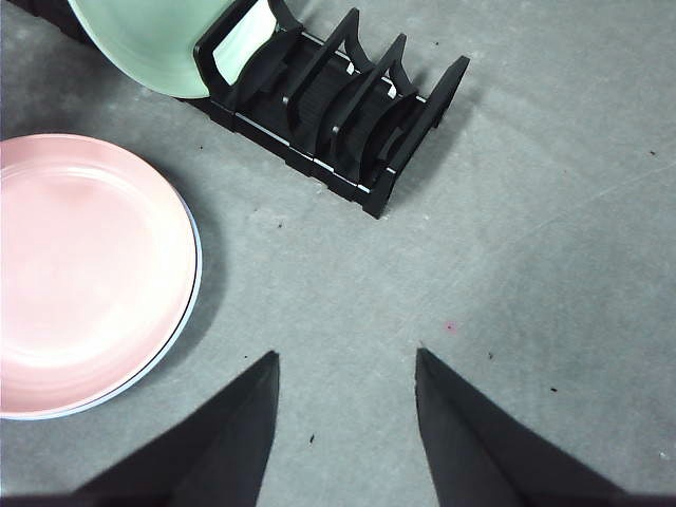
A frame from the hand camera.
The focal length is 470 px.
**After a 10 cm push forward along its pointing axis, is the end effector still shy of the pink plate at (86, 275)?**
Yep

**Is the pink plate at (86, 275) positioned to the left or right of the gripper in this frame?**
Left, I think.

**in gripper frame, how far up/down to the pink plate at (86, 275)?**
Move 7.4 cm down.

